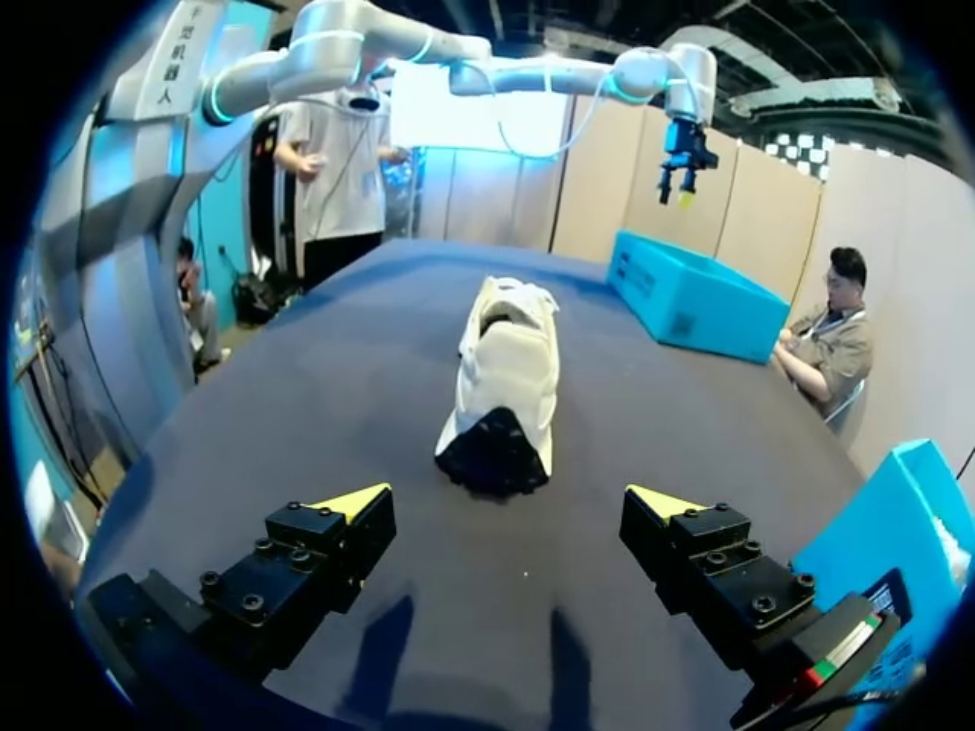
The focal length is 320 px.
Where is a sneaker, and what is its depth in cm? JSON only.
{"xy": [501, 383], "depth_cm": 18.7}
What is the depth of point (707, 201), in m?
1.848
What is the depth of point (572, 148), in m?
1.591
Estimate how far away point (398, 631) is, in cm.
13.1
